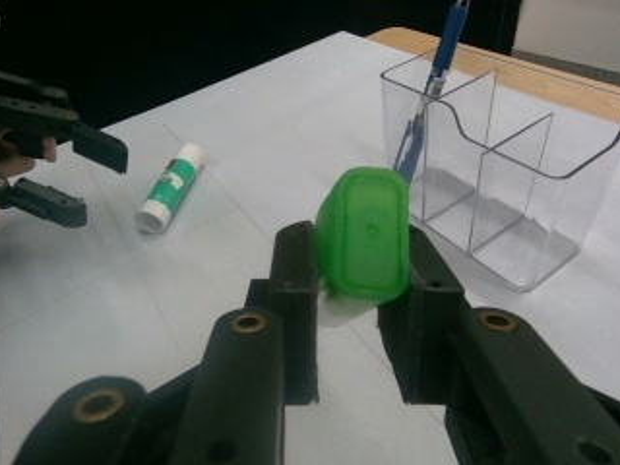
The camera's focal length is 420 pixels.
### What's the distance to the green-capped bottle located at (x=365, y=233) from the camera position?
Close to 8.3 cm.

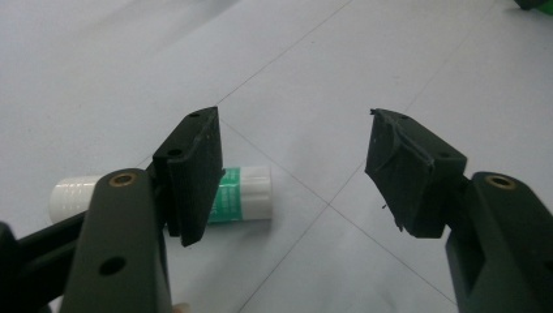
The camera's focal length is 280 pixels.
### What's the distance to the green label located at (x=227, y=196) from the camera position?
Close to 12.4 cm.

